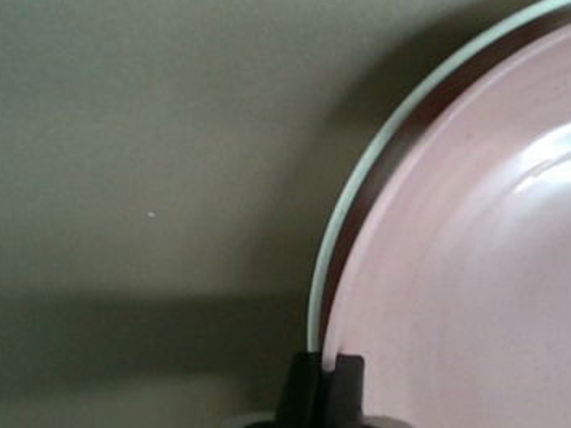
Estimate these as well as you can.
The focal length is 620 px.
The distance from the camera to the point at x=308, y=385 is 14.6 centimeters.
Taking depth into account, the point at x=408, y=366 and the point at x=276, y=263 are 4.8 centimeters apart.
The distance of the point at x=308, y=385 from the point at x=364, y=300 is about 3.2 centimeters.
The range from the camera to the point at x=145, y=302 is 18.5 centimeters.
